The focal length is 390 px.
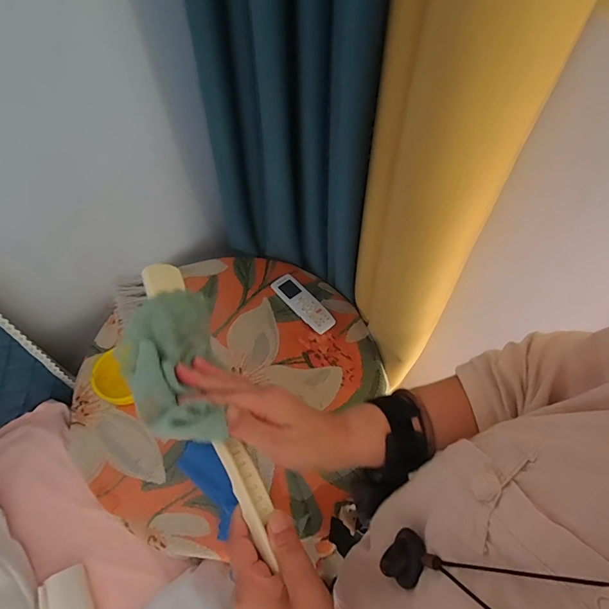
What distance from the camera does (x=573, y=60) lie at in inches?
12.88

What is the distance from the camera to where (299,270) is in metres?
0.88

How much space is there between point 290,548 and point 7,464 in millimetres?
638

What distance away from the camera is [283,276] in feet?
2.78

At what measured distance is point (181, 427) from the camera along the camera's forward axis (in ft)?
0.89

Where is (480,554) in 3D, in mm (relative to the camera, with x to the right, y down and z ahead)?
(103, 145, 225)

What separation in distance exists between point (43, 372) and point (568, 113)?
33.60 inches

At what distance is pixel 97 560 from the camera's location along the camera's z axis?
61.9cm

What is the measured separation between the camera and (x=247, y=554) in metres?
0.27

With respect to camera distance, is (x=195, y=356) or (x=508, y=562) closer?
(x=508, y=562)

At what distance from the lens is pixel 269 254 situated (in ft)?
2.88

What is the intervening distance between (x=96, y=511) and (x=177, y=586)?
18.9 cm

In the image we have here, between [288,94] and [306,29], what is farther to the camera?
[288,94]

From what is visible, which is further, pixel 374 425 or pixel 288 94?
pixel 288 94

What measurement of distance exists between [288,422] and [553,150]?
384 millimetres

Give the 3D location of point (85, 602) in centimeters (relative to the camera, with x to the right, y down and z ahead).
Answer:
(-32.7, 44.6, 57.9)

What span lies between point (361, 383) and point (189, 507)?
1.209 feet

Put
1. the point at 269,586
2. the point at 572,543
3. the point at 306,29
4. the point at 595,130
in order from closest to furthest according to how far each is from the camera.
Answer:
the point at 572,543, the point at 269,586, the point at 595,130, the point at 306,29

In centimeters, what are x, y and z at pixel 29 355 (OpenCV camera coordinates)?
(-47.3, 8.8, 66.6)

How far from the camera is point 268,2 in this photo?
1.305 feet

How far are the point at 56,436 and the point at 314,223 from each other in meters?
0.60

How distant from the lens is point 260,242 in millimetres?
837

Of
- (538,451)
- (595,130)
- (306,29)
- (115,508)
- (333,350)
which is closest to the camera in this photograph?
(538,451)
